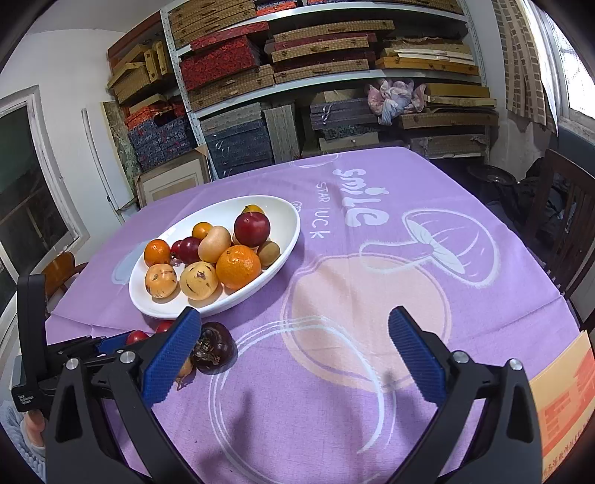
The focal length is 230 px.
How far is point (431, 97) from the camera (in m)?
0.883
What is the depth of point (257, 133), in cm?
123.8
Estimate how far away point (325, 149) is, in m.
1.229
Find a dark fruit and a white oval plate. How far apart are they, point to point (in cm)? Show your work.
Dark fruit: pixel (253, 226), depth ≈ 24.0 cm
White oval plate: pixel (282, 214), depth ≈ 32.5 cm
Difference in the image plane ≈ 3.6 cm
Depth difference = 32.5 - 24.0 = 8.5 cm
Distance = √(difference in the image plane² + depth difference²) = √(3.6² + 8.5²) = 9.2 cm
